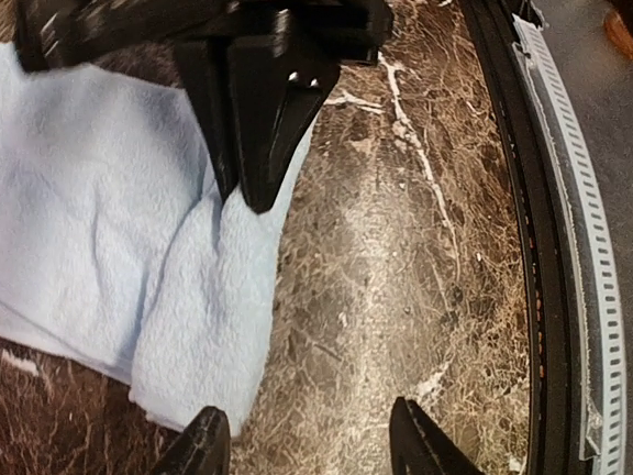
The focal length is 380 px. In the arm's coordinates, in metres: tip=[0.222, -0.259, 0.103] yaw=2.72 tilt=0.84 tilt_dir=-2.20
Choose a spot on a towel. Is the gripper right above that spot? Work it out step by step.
Towel: pixel (107, 258)
Where the gripper would land: (269, 397)
Gap right in the picture ≈ -0.087 m
Gap up in the picture ≈ 0.064 m
Picture right, in the arm's axes = (cos(yaw), sin(yaw)) = (cos(2.72), sin(2.72)) = (-0.912, 0.409)
Picture up, in the arm's axes = (-sin(yaw), cos(yaw)) = (-0.409, -0.912)
Move = gap right · picture right + gap up · picture up = -0.087 · (-0.912, 0.409) + 0.064 · (-0.409, -0.912) = (0.053, -0.094) m
Target = tip + move = (0.222, -0.259) + (0.053, -0.094) = (0.275, -0.353) m
Distance to move = √(0.053² + (-0.094)²) = 0.108 m
Lined up (within 0.02 m)? 0.108 ≥ 0.02, so no
